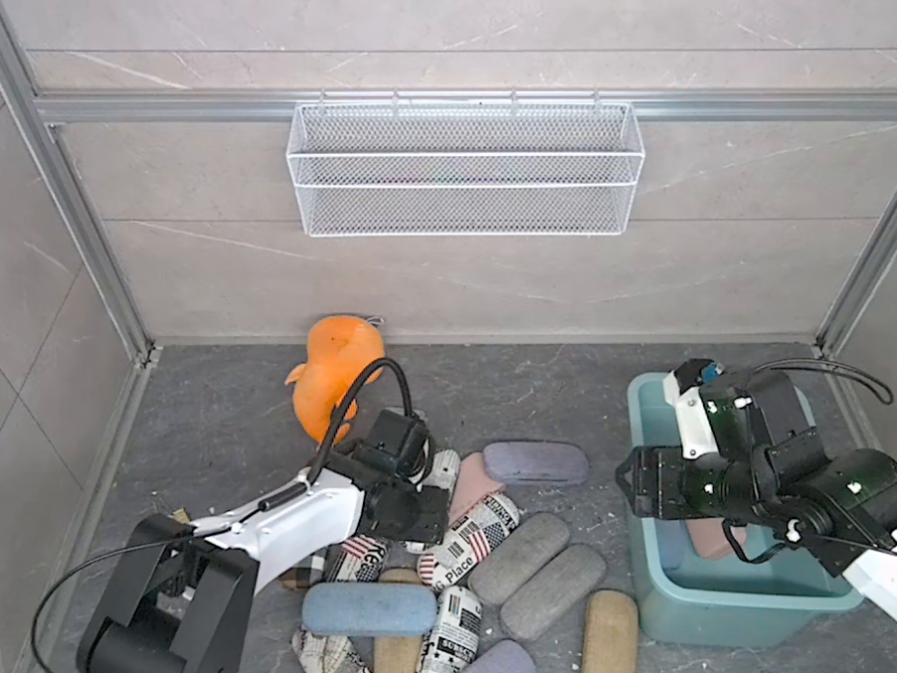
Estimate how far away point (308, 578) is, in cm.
92.7
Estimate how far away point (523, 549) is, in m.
0.95
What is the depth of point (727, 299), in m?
1.21
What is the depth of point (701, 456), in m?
0.66
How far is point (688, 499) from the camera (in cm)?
65.3
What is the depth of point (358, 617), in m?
0.85
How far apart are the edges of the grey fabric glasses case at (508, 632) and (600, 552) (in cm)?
16.2
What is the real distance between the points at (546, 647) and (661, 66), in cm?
74.2
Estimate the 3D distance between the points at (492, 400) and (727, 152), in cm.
49.1
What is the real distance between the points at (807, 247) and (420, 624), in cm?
82.6
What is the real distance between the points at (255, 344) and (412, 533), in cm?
54.4
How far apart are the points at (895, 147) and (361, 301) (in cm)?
81.1
